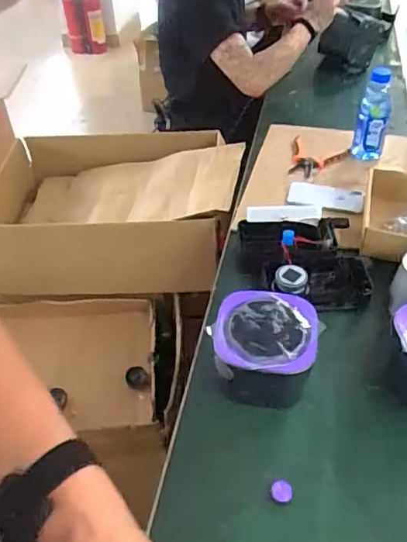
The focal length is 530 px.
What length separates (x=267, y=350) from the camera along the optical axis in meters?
0.730

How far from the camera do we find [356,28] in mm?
1607

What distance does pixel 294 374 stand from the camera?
712 mm

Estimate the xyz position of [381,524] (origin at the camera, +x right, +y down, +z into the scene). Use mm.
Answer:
(214, 303, 665)

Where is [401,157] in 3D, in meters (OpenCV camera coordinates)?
(0.515, -0.296, 1.361)

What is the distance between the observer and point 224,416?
0.788 metres

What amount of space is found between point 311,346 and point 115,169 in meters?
0.919

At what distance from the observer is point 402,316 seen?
2.508 feet

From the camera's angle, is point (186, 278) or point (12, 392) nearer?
point (12, 392)

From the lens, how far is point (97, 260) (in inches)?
48.42

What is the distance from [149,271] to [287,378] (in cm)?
58.4

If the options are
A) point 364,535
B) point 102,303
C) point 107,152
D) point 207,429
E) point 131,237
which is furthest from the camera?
point 107,152

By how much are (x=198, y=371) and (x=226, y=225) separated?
1.355ft

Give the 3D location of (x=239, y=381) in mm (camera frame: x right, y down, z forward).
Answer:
(49, 152, 746)

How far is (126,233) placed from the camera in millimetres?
1177

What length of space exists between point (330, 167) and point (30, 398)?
98.8 cm

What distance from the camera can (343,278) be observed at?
37.55 inches

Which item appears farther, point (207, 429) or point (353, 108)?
point (353, 108)

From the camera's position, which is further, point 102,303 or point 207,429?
point 102,303

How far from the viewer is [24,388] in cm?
34.2

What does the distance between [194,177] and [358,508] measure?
908 millimetres

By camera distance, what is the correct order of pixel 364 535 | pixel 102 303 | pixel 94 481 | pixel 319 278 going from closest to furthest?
1. pixel 94 481
2. pixel 364 535
3. pixel 319 278
4. pixel 102 303

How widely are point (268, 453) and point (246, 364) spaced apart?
0.424 ft
